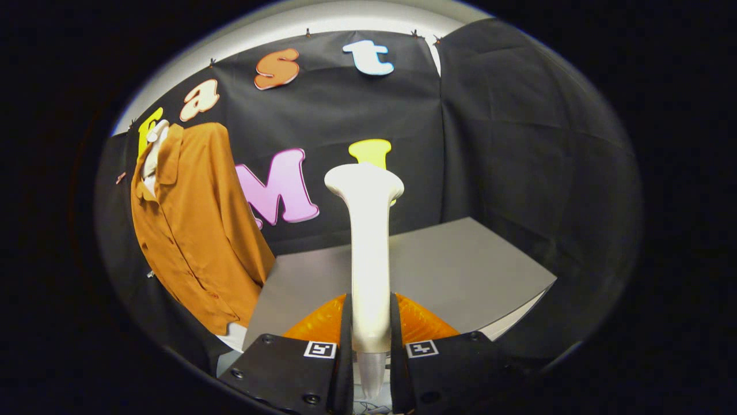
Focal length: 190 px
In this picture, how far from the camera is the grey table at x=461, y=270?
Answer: Maybe 0.298 meters.
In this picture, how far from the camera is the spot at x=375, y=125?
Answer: Maybe 0.652 meters.
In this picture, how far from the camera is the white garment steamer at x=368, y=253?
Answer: Maybe 0.141 meters.
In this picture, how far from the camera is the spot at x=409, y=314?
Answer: Maybe 0.103 meters.
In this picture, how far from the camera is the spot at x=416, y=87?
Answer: Maybe 0.612 meters.
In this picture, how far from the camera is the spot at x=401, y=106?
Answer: Maybe 0.638 meters.
